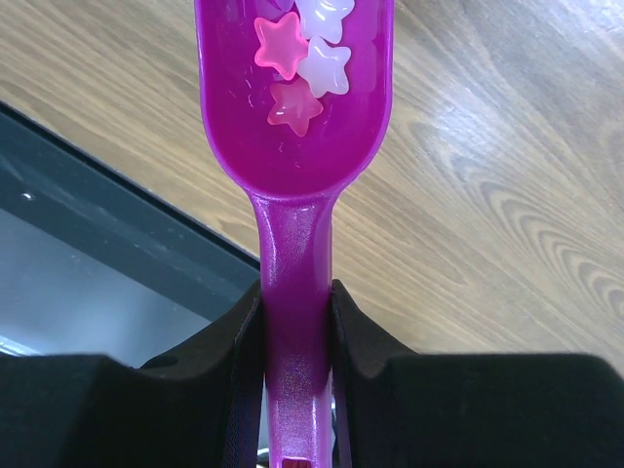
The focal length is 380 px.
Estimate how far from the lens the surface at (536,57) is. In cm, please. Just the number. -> 19.5
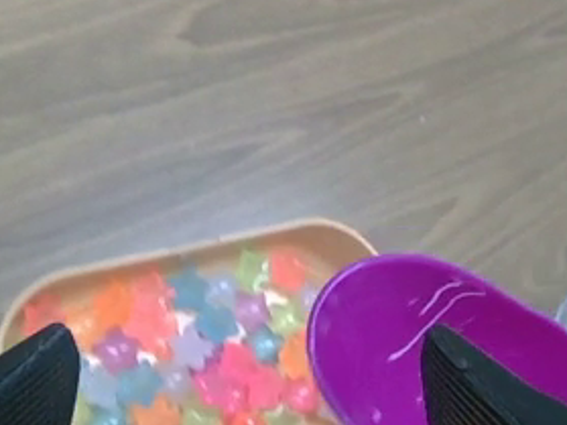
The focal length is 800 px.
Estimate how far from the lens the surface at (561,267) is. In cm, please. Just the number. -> 50.7
